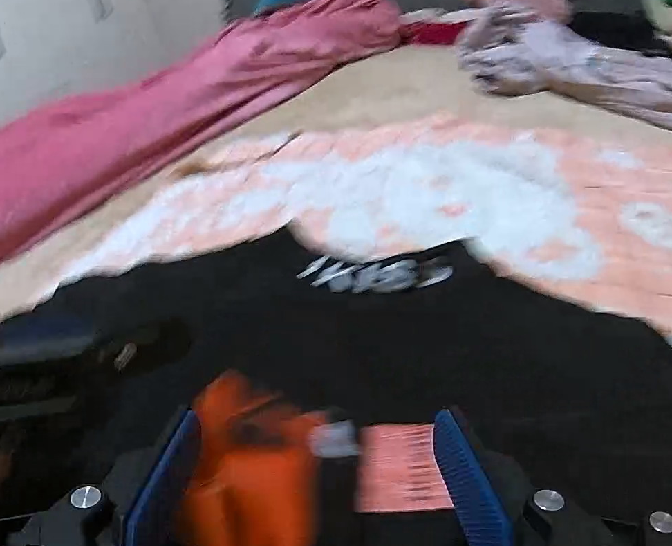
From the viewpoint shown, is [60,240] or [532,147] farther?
[60,240]

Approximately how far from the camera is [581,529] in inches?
2.34

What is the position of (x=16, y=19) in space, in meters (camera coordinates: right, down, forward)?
(-1.669, -1.425, 1.497)

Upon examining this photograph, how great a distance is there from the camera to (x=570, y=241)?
294 mm

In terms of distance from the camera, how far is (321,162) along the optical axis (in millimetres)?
512

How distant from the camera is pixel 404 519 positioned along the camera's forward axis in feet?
0.48

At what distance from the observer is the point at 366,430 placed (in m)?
0.19

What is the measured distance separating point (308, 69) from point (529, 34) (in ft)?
1.85

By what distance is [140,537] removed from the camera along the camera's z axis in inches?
2.51

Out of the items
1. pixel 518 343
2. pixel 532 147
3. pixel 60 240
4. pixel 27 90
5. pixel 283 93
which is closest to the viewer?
pixel 518 343

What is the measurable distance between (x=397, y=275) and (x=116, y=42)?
9.148 ft

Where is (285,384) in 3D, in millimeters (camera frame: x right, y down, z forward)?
(-26, 58, 215)

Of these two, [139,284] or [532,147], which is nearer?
[139,284]

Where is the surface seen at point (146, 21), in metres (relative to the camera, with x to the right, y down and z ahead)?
(-1.245, -1.740, 2.324)

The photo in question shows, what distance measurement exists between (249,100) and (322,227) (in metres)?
0.61

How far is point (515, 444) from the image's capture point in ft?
0.54

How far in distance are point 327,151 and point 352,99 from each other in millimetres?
318

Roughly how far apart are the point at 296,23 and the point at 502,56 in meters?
0.69

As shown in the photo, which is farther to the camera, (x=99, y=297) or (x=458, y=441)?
(x=99, y=297)

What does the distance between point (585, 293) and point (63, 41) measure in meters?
2.70

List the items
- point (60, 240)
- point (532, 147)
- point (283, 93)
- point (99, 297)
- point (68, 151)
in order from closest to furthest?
point (99, 297) < point (532, 147) < point (60, 240) < point (68, 151) < point (283, 93)

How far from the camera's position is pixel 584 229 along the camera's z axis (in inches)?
11.97

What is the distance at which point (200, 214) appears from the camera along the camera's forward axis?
456 mm
